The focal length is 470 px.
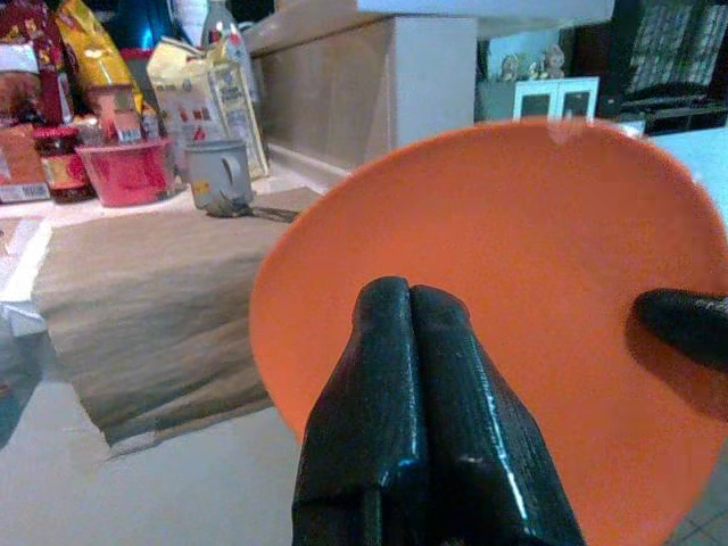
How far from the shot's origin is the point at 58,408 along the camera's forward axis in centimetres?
41.8

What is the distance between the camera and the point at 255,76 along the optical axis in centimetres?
85.5

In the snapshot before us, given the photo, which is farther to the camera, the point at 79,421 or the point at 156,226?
the point at 156,226

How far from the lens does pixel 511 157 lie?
0.20 metres

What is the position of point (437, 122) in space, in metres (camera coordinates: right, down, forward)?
(0.067, -0.150, 0.463)

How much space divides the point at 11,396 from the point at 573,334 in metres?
0.45

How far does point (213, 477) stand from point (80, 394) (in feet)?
0.63

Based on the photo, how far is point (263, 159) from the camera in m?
0.77

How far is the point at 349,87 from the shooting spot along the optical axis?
0.53 metres

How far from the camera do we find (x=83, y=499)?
46.2 cm

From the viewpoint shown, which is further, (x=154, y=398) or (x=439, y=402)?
(x=154, y=398)

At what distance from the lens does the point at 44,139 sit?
0.64 meters

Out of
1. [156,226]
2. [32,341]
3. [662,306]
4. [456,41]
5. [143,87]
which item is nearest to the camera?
[662,306]

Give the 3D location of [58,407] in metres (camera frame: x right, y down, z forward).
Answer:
(-0.285, 0.125, 0.418)

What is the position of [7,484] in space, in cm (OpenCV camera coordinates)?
(-33.6, 19.7, 42.4)

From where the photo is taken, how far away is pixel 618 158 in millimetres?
188

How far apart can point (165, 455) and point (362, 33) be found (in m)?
0.48

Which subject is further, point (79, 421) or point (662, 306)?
point (79, 421)

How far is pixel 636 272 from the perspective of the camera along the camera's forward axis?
196 millimetres

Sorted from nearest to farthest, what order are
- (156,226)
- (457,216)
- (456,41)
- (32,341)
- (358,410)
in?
(358,410) → (457,216) → (32,341) → (456,41) → (156,226)

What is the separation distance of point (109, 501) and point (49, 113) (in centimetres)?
55.0

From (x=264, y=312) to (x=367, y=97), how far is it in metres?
0.33
